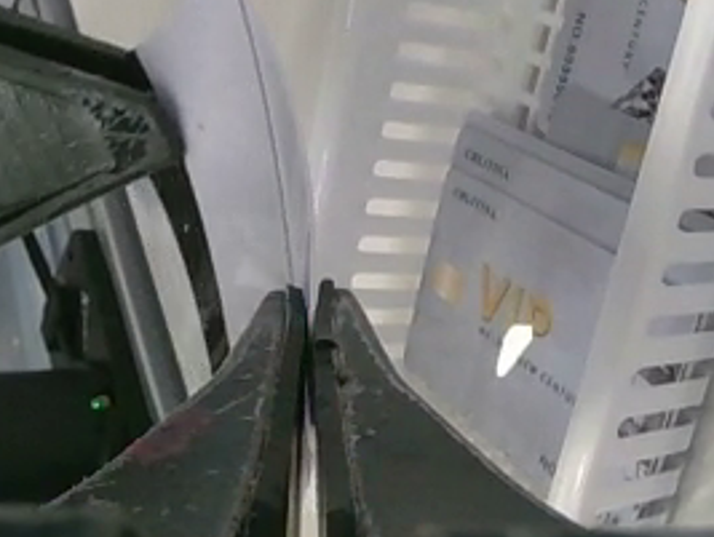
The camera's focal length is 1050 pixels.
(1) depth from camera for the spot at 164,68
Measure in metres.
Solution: 0.190
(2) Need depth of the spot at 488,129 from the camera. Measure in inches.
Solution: 9.7
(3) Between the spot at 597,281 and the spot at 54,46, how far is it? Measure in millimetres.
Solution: 118
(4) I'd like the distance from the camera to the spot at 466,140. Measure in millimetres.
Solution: 252
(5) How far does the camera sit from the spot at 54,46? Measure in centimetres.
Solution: 19.9
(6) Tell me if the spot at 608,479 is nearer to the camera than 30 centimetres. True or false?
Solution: True.
